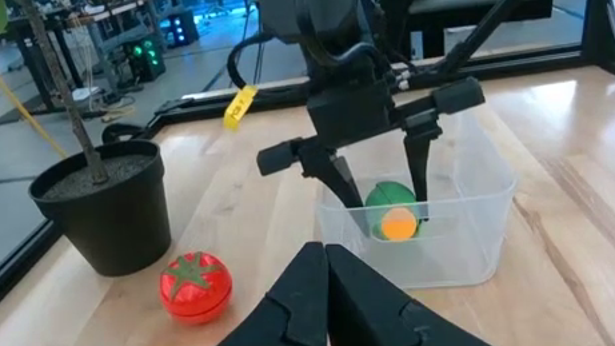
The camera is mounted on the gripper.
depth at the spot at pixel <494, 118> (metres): 0.58
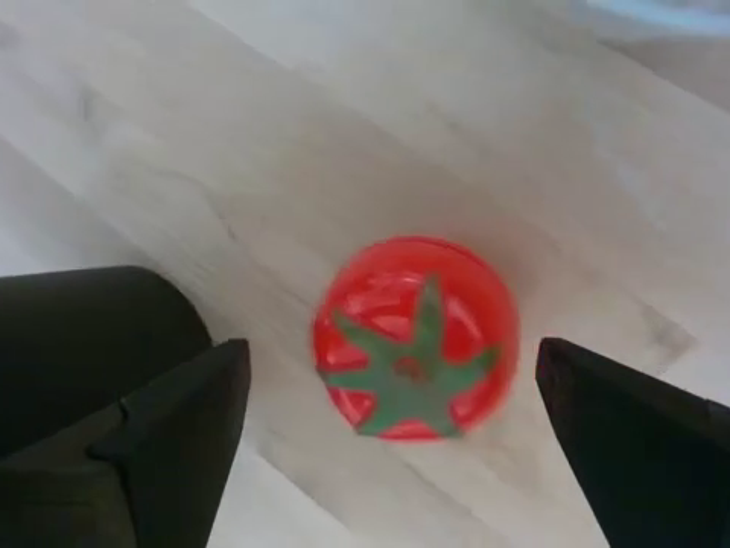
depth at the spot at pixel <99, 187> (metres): 0.21
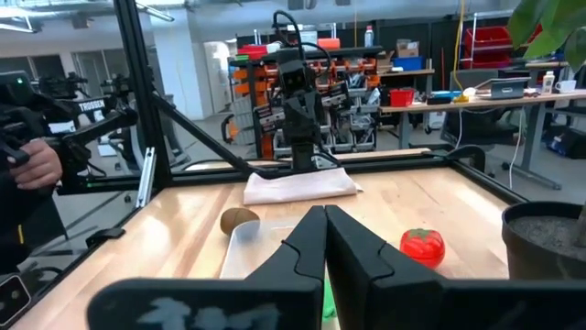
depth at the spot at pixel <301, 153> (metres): 0.72
